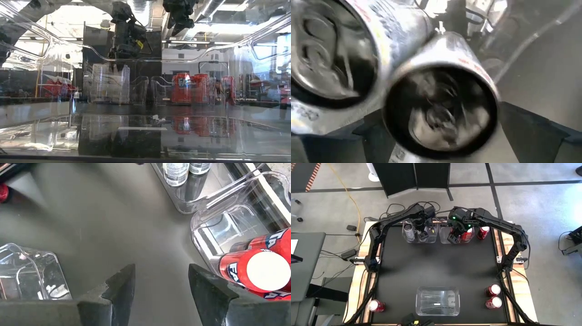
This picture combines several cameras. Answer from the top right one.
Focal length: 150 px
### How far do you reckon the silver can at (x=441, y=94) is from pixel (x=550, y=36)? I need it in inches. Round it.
8

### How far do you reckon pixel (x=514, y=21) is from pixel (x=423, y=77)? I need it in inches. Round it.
7

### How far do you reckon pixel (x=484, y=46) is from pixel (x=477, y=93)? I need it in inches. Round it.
6

